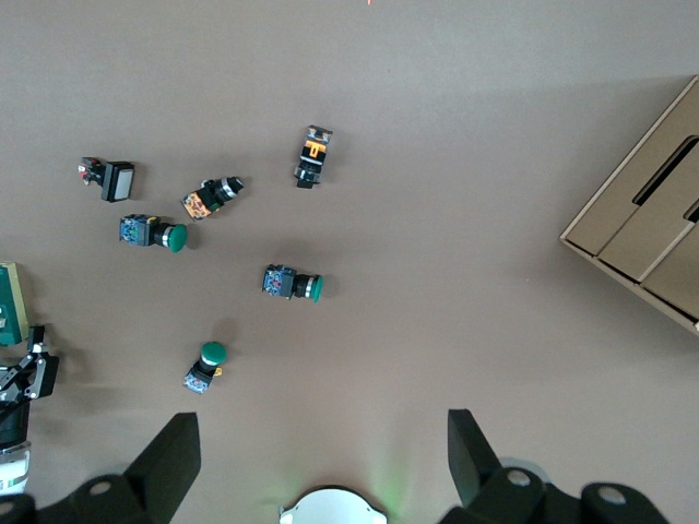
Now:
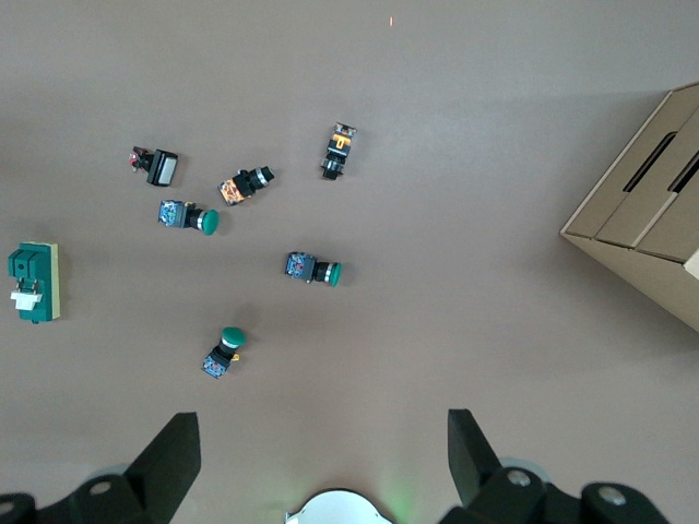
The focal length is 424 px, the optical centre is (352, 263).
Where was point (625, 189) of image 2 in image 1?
[634, 200]
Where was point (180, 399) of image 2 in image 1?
[165, 411]
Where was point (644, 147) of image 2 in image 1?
[660, 149]
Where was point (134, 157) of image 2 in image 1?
[84, 170]
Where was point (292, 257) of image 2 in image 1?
[268, 273]
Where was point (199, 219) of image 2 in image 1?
[164, 237]
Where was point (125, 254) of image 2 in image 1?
[89, 272]
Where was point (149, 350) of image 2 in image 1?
[128, 366]
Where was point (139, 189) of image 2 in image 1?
[94, 204]
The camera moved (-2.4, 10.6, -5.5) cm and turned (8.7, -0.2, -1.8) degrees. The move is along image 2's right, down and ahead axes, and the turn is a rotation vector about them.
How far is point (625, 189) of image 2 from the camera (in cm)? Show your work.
Same point in image 1: (634, 200)
Lens distortion: small
Corrected for the turn = (634, 200) rotated by (-8.7, 0.2, 1.8) degrees = (634, 274)
Shift in y = 274 - 189 = 85 px
Pixels from centre = 274 - 263 = 11 px
Depth = (focal length × move down - pixels from centre × move ahead) / shift = (424 × 10.6 - 11 × (-5.5)) / 85 = (4494.4 - (-60.5)) / 85 = 4554.9 / 85 = 53.6 cm
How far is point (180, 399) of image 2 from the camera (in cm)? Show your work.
Same point in image 1: (165, 411)
Lens distortion: small
Corrected for the turn = (165, 411) rotated by (-8.7, 0.2, 1.8) degrees = (148, 481)
Shift in y = 481 - 399 = 82 px
Pixels from centre = 481 - 263 = 218 px
Depth = (focal length × move down - pixels from centre × move ahead) / shift = (424 × 10.6 - 218 × (-5.5)) / 82 = (4494.4 - (-1199)) / 82 = 5693.4 / 82 = 69.4 cm
